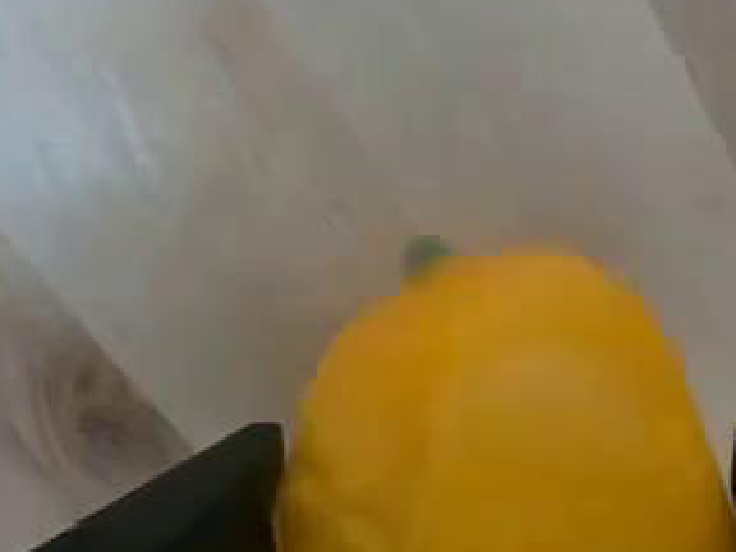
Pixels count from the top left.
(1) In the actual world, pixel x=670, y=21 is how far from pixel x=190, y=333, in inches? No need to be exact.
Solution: 3
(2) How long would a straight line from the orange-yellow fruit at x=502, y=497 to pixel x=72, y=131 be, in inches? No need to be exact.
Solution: 3
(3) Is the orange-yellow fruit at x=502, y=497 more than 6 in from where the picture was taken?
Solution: No.
